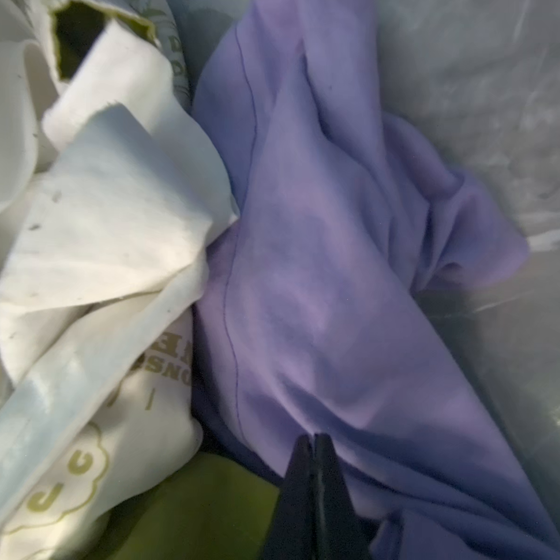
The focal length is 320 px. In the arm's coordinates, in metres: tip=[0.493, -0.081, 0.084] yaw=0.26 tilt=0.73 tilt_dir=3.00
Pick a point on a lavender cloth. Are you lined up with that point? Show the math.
Lavender cloth: pixel (363, 225)
Going straight down, the gripper lands at: (339, 423)
Offset right in the image ≈ 0.004 m
Offset up in the image ≈ 0.062 m
Image right, in the arm's axes = (cos(yaw), sin(yaw)) = (cos(0.26), sin(0.26)) = (0.966, 0.257)
Image up, in the arm's axes = (-sin(yaw), cos(yaw)) = (-0.257, 0.966)
Move = offset right × image right + offset up × image up = 0.004 × (0.966, 0.257) + 0.062 × (-0.257, 0.966) = (-0.012, 0.061) m
New position = tip + move = (0.493, -0.081) + (-0.012, 0.061) = (0.481, -0.020) m
Length of the move = √((-0.012)² + 0.061²) = 0.062 m
Lined up (within 0.02 m)? 0.062 ≥ 0.02, so no
